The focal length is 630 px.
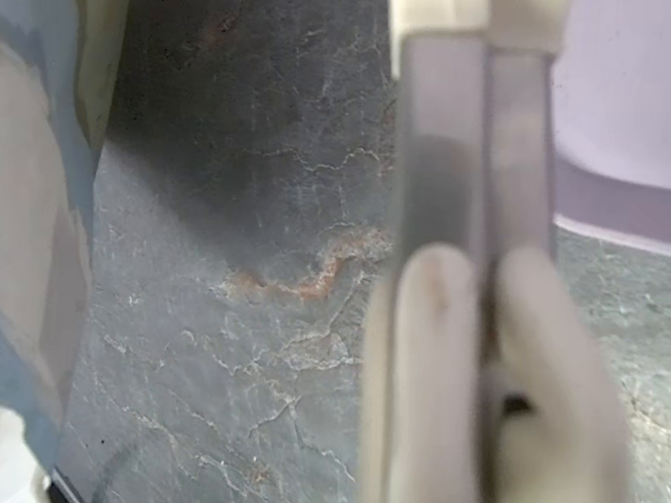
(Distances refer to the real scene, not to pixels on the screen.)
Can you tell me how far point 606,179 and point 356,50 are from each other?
0.101 meters

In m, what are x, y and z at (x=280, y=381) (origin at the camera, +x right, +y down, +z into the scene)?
(-0.020, 0.052, 0.287)

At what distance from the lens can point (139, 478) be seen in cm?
44.1

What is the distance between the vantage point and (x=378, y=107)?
209mm

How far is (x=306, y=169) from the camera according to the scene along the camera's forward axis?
24.6cm

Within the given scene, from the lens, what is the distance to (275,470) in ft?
0.997

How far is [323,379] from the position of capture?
26.1cm

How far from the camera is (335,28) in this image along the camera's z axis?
0.719 ft

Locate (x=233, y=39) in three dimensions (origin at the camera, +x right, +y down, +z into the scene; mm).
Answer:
(-39, -83, 270)

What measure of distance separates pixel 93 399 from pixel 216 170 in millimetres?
246

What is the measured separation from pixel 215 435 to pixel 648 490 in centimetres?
23.6

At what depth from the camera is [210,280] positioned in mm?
321

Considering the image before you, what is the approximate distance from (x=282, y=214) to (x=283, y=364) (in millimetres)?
62

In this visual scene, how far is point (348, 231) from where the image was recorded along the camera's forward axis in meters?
0.233

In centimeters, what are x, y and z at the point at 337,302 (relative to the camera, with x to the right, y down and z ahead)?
(0.3, 1.7, 24.5)

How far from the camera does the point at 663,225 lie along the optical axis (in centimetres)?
13.5
